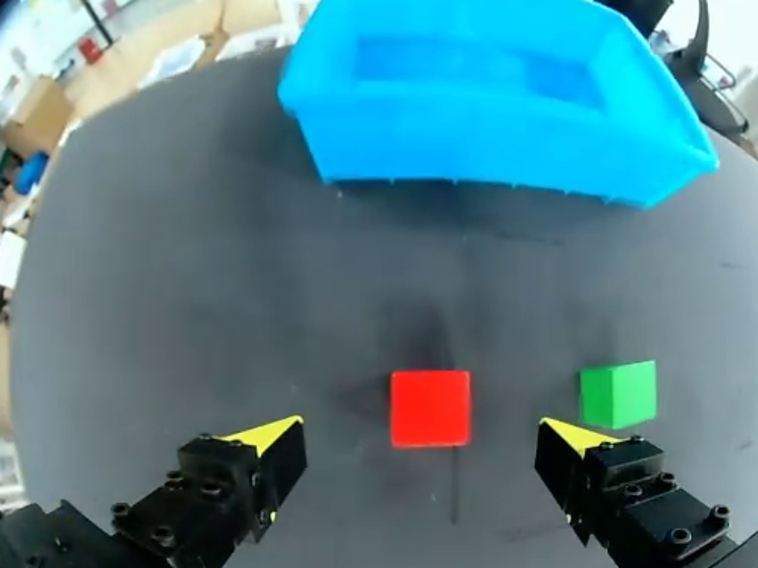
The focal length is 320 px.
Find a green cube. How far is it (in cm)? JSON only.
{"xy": [619, 394], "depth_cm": 12.2}
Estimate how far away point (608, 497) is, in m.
0.05
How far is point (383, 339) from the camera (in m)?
0.15
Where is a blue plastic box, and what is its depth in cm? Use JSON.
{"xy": [491, 102], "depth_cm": 10.5}
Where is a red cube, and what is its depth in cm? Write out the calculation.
Position in the image: (430, 409)
Endpoints: (389, 410), (471, 410)
Apparent size = 471 − 389 = 82 px
Physical size ≈ 3.1 cm
Depth = focal length × physical size / apparent size = 320 × 3.1 / 82 = 12.1 cm
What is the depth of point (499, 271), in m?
0.16
